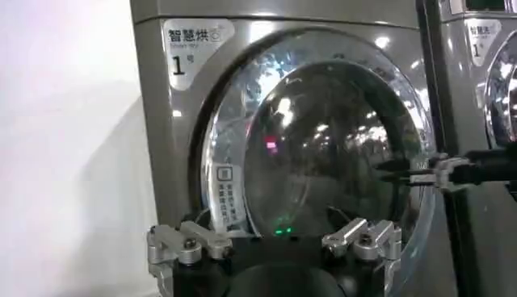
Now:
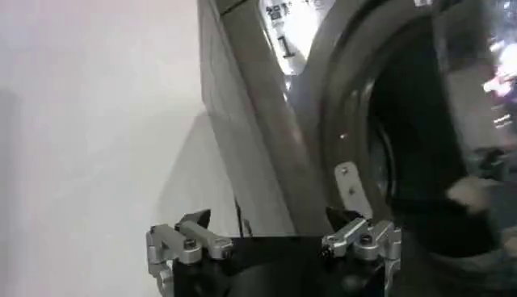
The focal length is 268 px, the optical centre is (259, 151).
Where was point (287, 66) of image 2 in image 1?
[175, 81]
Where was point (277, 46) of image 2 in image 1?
[171, 63]
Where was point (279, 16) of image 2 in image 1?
[178, 40]
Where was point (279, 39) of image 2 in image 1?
[174, 58]
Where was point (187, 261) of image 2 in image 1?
on the gripper
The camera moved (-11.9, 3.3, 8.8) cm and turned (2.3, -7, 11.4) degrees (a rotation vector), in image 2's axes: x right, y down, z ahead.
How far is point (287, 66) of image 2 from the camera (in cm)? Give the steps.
In image 1: (175, 81)
Lens distortion: small
Without the rotation = (175, 81) rotated by (-2.3, 7, -11.4) degrees = (200, 108)
Parallax in x = 200 - 287 = -87 px
Pixels from centre = 200 - 259 = -59 px
Depth = (focal length · move right - pixels from centre · move ahead) / parallax = (268 · (-11.9) - (-59) · 8.8) / (-87) = (-3189.2 - (-519.2)) / (-87) = -2670 / (-87) = 30.7 cm
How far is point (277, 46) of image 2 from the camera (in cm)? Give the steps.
In image 1: (171, 63)
Lens distortion: small
Without the rotation = (171, 63) rotated by (-2.3, 7, -11.4) degrees = (193, 93)
Parallax in x = 193 - 277 = -84 px
Pixels from centre = 193 - 259 = -66 px
Depth = (focal length · move right - pixels from centre · move ahead) / parallax = (268 · (-11.9) - (-66) · 8.8) / (-84) = (-3189.2 - (-580.8)) / (-84) = -2608.4 / (-84) = 31.1 cm
